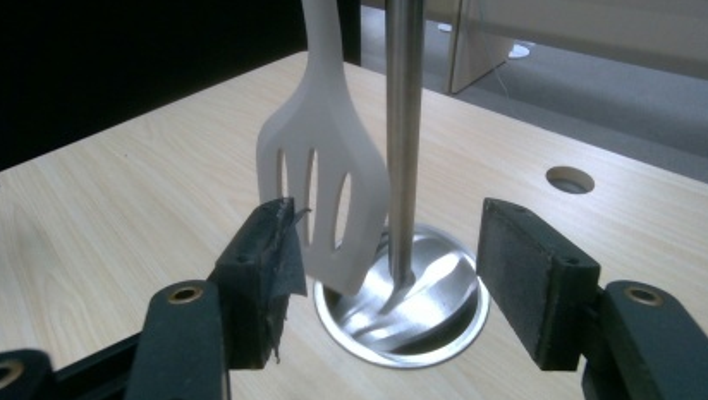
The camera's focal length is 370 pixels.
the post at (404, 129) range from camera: 21.9 centimetres
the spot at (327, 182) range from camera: 17.0 centimetres
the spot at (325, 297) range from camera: 30.8 centimetres
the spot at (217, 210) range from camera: 40.4 centimetres
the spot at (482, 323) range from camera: 28.5 centimetres
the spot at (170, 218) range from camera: 39.9 centimetres
